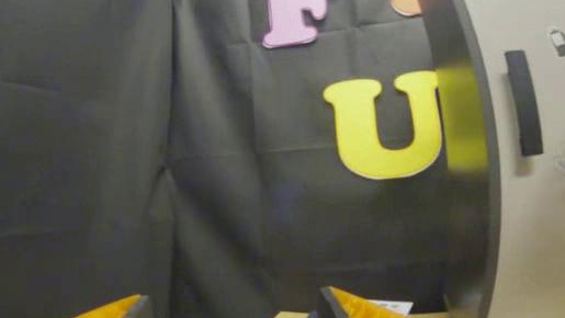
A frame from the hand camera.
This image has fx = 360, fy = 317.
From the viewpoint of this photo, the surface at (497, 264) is 39.7 centimetres away.
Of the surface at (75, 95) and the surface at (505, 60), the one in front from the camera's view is the surface at (505, 60).
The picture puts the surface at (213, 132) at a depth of 108.9 centimetres.
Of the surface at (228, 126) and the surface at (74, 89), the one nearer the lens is the surface at (74, 89).
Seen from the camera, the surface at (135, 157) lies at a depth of 96.7 centimetres.
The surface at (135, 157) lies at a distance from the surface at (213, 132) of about 26.3 centimetres.
